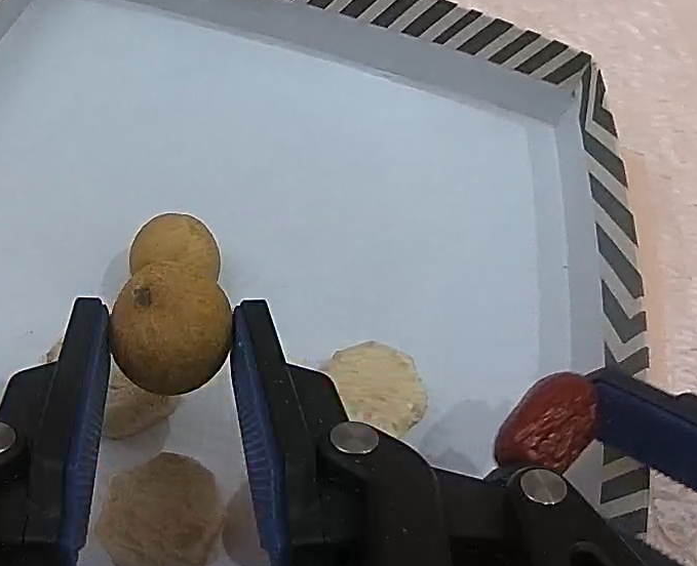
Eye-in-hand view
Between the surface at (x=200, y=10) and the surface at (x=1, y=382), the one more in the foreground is the surface at (x=1, y=382).
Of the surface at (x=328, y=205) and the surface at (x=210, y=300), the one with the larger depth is the surface at (x=328, y=205).
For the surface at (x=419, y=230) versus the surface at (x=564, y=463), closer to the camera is the surface at (x=564, y=463).
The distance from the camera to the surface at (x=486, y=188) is 0.222 m.
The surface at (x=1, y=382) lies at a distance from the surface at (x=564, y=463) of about 0.134 m.
